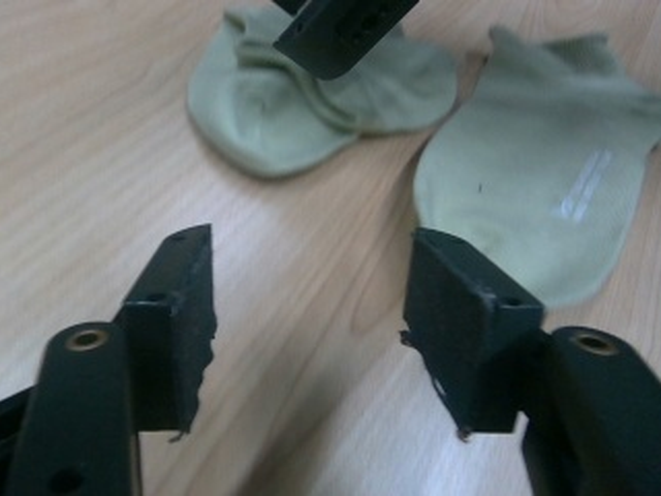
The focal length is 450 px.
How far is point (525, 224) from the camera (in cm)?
16.1
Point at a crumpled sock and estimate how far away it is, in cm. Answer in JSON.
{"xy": [288, 106], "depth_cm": 18.2}
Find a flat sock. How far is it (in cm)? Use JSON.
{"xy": [544, 197], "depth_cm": 17.1}
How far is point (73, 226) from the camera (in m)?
0.143
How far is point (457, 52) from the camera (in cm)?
22.9
